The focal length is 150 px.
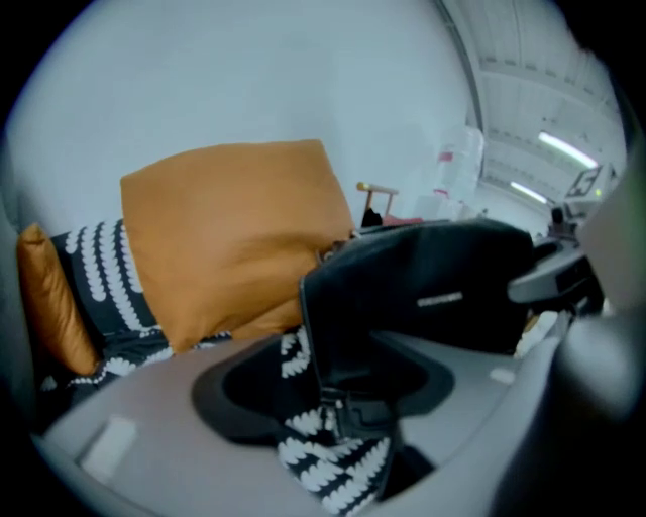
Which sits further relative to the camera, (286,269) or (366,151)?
(366,151)

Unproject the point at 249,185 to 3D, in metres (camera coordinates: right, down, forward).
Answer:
(-0.139, -0.137, 0.248)

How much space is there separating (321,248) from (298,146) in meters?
0.27

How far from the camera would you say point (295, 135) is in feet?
1.17

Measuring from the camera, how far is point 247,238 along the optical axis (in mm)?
235

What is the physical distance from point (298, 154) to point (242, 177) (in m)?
0.16

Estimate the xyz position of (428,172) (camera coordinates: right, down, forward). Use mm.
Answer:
(661, -560, 791)

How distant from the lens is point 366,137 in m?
0.50

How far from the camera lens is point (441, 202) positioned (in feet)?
2.28

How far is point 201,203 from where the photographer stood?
0.664 ft

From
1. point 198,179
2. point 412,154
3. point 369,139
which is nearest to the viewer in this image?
point 198,179

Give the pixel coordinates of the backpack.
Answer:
[404,294]

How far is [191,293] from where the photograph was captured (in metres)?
0.19

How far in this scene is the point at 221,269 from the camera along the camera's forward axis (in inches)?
8.37

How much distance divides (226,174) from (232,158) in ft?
0.15

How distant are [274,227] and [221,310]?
0.17 m

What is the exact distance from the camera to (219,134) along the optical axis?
9.87 inches

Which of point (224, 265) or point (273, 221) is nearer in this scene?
point (224, 265)
